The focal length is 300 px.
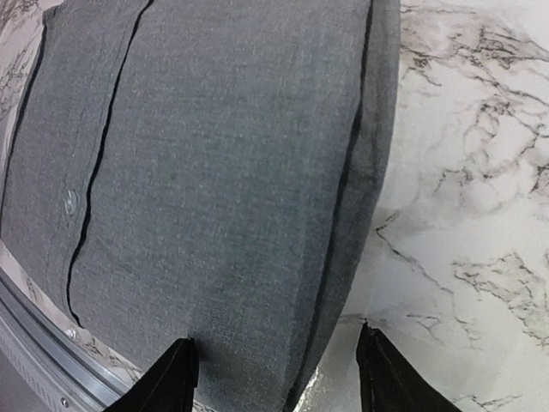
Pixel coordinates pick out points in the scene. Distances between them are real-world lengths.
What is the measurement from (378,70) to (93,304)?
0.558ft

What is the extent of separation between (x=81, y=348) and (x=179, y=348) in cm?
13.8

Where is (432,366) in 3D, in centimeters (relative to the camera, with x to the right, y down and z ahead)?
(6.4, 6.3, 9.0)

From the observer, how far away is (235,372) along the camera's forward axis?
0.338ft

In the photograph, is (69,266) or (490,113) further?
(69,266)

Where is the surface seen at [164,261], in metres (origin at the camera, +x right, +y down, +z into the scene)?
(-0.042, 0.023, 0.114)

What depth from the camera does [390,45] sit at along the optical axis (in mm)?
96

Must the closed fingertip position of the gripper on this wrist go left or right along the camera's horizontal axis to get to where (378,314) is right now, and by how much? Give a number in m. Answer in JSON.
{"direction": "right", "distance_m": 0.040}

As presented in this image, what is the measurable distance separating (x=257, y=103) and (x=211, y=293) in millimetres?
72

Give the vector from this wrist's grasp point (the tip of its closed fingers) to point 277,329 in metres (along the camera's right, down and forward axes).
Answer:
(0.002, -0.007, 0.006)

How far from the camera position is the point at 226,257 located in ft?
0.346

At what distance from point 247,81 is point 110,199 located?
8.2 cm

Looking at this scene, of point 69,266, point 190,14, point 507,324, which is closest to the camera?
point 507,324

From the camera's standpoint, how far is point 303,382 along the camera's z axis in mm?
100

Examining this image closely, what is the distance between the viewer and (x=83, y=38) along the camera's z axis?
0.475ft

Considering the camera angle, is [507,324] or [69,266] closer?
[507,324]

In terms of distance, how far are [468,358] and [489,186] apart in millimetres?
66

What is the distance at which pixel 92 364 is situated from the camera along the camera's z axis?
0.158m

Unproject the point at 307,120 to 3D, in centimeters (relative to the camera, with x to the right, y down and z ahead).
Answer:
(1.4, -2.8, 9.7)

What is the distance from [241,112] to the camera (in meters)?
0.104

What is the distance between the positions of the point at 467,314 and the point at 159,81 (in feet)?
0.516

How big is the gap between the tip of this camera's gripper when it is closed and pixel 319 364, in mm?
27

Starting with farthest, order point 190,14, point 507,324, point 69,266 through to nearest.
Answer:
point 69,266 > point 190,14 > point 507,324

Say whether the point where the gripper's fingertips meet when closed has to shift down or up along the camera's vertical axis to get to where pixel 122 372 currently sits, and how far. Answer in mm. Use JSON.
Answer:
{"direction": "down", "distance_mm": 51}

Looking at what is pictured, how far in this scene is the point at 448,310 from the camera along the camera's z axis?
0.294ft

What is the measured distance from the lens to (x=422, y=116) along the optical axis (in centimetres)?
9.4
